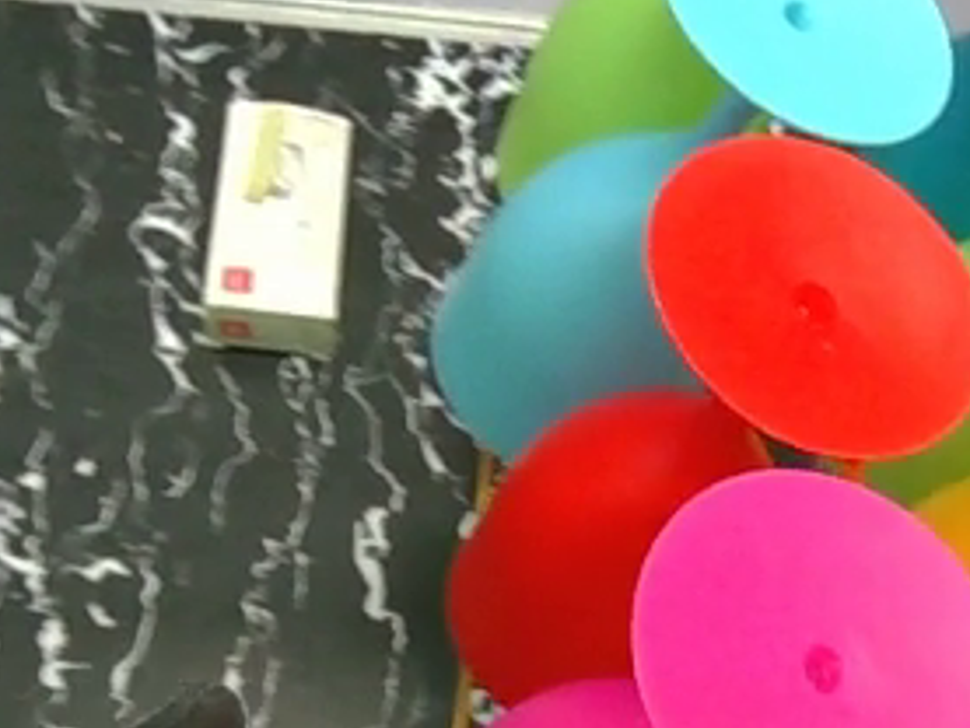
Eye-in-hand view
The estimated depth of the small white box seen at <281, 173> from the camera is 61.7 centimeters.
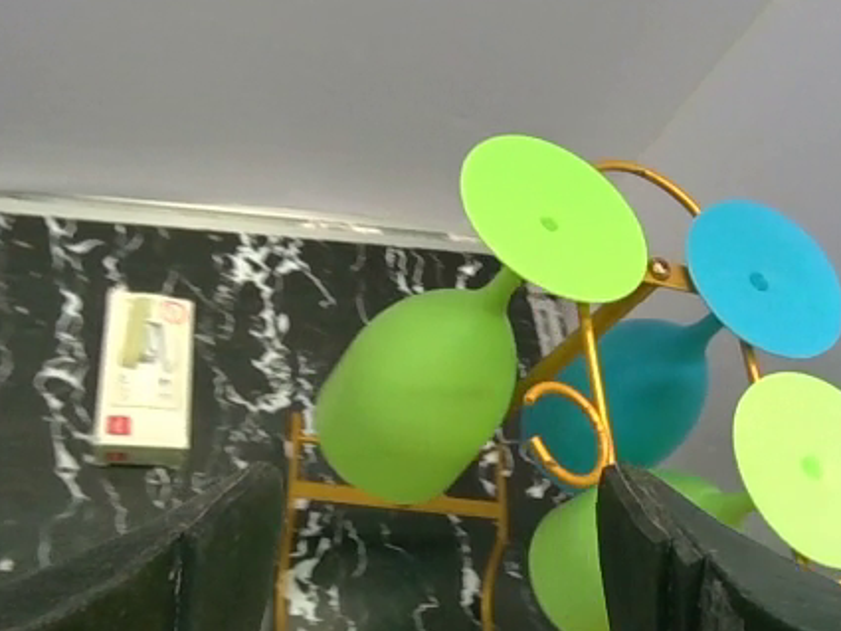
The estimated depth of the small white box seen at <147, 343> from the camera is 51.4 centimeters.
